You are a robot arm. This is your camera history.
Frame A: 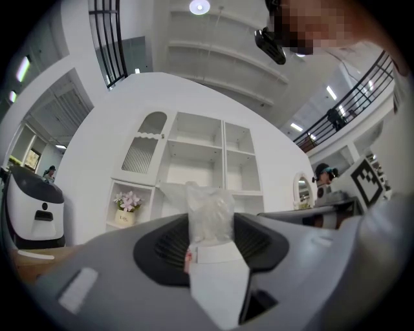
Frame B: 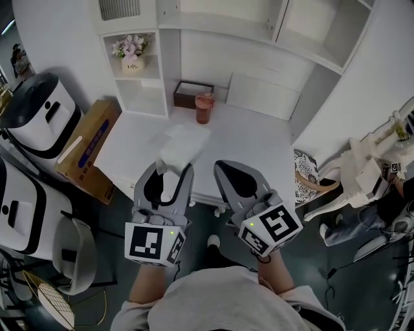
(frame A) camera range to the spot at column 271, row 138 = 1.359 m
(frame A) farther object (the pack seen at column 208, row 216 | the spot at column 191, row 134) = the spot at column 191, row 134
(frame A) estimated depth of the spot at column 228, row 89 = 3.684 m
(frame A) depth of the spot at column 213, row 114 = 1.219 m
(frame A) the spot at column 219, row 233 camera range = 0.082 m
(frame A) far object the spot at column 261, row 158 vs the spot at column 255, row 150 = the spot at column 261, row 158
